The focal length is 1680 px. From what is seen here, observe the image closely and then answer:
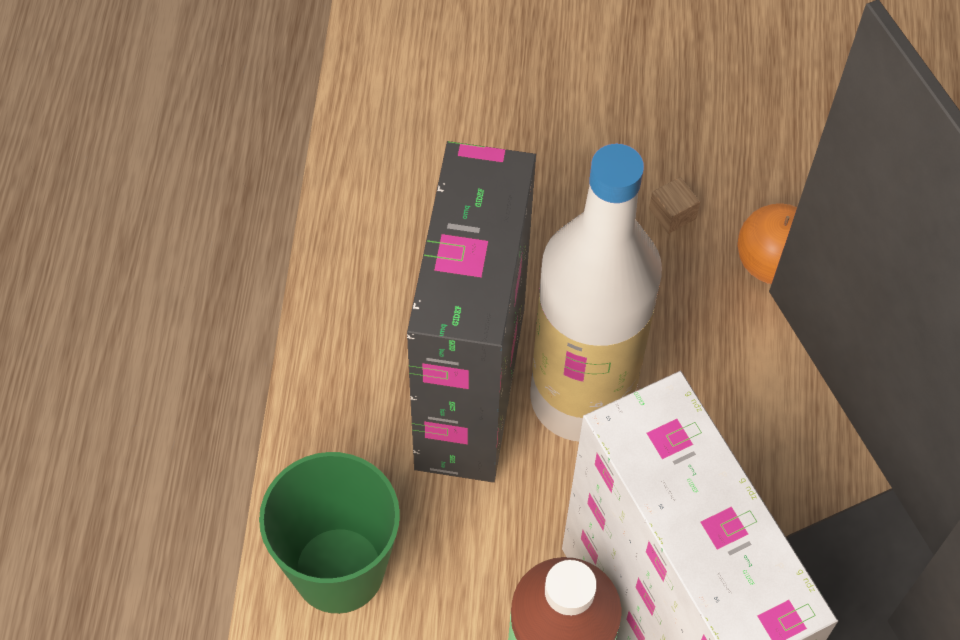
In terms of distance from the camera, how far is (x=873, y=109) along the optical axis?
0.94 meters

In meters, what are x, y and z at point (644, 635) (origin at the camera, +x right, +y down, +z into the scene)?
(0.103, 0.198, 1.054)

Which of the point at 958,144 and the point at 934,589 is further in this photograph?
the point at 934,589

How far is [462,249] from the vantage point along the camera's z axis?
103.8cm

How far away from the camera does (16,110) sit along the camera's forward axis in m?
2.25

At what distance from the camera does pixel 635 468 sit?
3.151 ft

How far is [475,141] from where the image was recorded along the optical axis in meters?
1.33

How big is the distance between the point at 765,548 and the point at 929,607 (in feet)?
0.61

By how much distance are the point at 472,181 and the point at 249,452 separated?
102.7cm

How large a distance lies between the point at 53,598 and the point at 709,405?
3.279 ft

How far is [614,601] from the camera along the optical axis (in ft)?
3.40

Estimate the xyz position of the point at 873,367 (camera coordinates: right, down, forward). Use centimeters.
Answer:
(25.1, 3.0, 107.0)

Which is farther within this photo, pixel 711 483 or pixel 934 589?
pixel 934 589

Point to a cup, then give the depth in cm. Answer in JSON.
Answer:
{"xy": [331, 528], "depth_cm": 116.8}

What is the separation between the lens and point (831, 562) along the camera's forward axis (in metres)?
1.16

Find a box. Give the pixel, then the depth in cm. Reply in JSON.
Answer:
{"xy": [469, 309], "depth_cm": 101.8}

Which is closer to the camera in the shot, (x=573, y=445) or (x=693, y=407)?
(x=693, y=407)

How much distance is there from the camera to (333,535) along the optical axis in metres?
1.17

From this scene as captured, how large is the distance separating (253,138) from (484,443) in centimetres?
118.9
